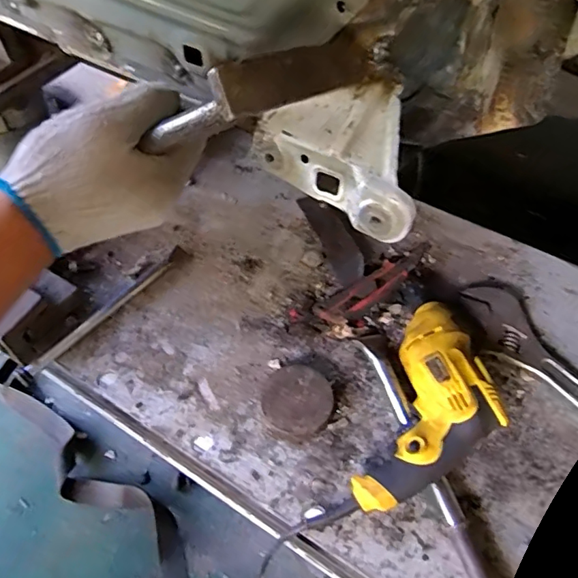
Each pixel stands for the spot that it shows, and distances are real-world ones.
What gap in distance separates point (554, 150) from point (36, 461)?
1.764 m

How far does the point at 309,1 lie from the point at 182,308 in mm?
487

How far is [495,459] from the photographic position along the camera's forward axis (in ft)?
1.900

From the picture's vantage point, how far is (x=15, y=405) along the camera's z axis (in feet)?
3.917

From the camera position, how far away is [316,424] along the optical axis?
584 mm

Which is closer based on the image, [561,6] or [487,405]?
[561,6]

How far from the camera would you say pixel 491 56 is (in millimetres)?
320

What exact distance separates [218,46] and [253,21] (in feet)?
0.126

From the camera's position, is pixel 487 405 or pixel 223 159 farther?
pixel 223 159

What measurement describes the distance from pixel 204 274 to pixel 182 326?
0.084m

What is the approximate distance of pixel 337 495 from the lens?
563 millimetres

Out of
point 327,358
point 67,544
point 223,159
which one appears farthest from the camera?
point 67,544

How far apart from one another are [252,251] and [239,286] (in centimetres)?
6.4

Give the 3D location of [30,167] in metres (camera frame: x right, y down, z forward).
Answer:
(-0.153, -0.072, 0.320)

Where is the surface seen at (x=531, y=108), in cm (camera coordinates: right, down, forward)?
(14.6, -10.9, 32.5)

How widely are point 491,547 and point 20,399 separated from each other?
1.039 m

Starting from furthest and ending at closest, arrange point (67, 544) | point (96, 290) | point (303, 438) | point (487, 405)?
point (67, 544) > point (96, 290) > point (303, 438) > point (487, 405)

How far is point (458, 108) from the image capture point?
351mm

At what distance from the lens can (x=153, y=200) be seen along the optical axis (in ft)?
1.145

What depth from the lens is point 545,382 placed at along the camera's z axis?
627 millimetres

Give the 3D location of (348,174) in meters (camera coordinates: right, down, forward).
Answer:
(0.032, -0.062, 0.289)

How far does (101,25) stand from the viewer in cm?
39.8
